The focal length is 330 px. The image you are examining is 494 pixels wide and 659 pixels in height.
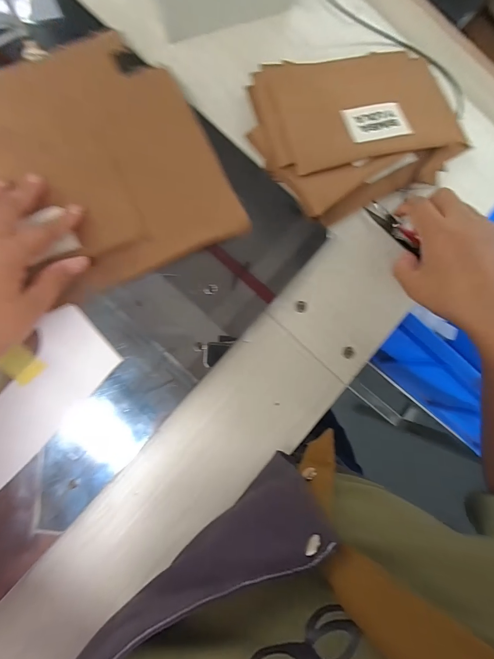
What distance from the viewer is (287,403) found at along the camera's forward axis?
32.2cm

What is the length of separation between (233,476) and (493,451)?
0.829ft

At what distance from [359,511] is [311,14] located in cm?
50.1

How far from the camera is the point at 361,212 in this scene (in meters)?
0.347

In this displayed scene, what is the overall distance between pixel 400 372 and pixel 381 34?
0.469 metres

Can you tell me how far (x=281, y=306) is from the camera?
331 millimetres

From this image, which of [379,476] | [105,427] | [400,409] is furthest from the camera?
[400,409]

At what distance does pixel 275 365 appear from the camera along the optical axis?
1.066ft

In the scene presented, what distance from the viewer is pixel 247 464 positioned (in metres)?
0.312

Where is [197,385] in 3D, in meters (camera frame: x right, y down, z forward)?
(-0.048, 0.053, 0.312)

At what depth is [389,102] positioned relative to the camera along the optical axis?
332mm

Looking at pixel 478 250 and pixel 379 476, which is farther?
pixel 379 476

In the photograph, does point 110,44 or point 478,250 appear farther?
point 110,44

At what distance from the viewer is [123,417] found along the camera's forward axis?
293mm

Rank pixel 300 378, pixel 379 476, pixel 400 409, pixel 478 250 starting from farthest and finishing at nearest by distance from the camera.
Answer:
pixel 400 409
pixel 379 476
pixel 300 378
pixel 478 250

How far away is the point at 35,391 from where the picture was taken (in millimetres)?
284

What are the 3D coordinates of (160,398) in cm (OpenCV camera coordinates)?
(-8.0, 6.4, 30.1)

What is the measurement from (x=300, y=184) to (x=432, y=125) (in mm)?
150

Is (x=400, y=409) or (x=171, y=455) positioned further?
(x=400, y=409)

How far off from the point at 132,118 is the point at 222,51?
135 millimetres

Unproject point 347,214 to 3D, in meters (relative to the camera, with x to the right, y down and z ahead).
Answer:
(0.105, -0.120, 0.341)

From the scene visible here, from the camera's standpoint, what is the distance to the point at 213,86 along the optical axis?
13.56 inches

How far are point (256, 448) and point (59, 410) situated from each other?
0.183 metres
